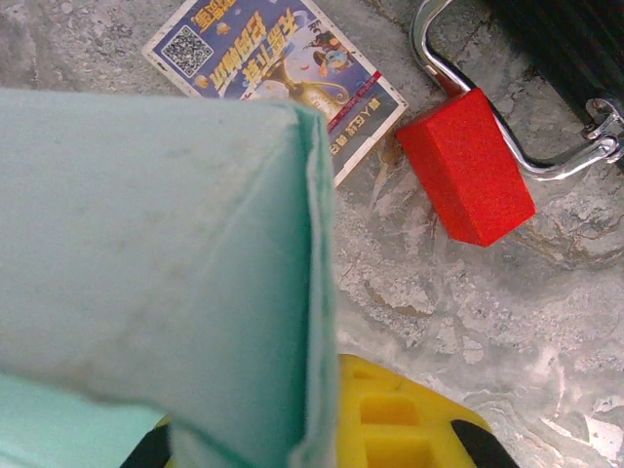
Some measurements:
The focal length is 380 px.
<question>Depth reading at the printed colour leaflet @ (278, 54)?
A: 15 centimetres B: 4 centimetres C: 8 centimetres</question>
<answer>A</answer>
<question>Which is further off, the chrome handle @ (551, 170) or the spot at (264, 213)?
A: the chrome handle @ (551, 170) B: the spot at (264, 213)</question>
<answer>A</answer>
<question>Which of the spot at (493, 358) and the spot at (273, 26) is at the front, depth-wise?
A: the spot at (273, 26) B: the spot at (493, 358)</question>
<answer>A</answer>
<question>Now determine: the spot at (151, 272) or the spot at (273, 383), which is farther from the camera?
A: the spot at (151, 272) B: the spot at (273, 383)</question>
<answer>A</answer>
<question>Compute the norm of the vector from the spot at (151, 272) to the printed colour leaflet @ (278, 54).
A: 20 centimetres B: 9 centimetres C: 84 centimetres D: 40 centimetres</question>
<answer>B</answer>
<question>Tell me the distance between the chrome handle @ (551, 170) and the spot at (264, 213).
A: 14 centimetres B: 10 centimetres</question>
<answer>A</answer>
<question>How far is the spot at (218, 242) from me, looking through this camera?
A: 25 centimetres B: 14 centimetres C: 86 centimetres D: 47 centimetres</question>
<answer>B</answer>
